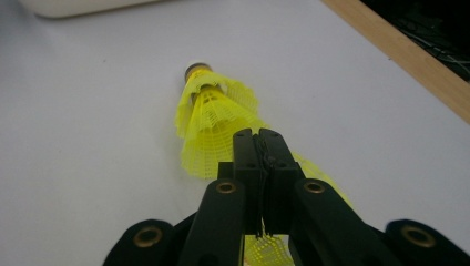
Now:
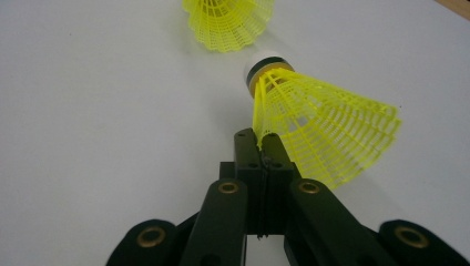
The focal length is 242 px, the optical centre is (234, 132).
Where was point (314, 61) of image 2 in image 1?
hidden
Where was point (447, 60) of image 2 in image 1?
[448, 184]
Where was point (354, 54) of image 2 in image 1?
[353, 176]
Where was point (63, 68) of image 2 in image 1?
[49, 198]
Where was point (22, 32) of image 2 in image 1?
[10, 148]
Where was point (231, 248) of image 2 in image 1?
on the gripper
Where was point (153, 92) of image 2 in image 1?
hidden
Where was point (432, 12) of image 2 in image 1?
[436, 116]
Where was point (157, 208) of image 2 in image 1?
out of view
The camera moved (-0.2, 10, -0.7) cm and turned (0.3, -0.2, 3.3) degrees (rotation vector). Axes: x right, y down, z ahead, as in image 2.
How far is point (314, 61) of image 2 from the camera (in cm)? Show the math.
Same point in image 1: hidden, so can't triangulate
Estimated depth ≈ 19.9 cm
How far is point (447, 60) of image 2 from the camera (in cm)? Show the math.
Same point in image 1: (448, 184)
Lens distortion: small
Corrected for the turn = (448, 184) rotated by (-0.3, 0.2, -3.3) degrees = (452, 173)
Shift in y = 173 - 60 = 113 px
Pixels from centre = 173 - 132 = 41 px
Depth = (focal length × move down - pixels from centre × move ahead) / shift = (242 × 10 - 41 × (-0.7)) / 113 = (2420 - (-28.7)) / 113 = 2448.7 / 113 = 21.7 cm
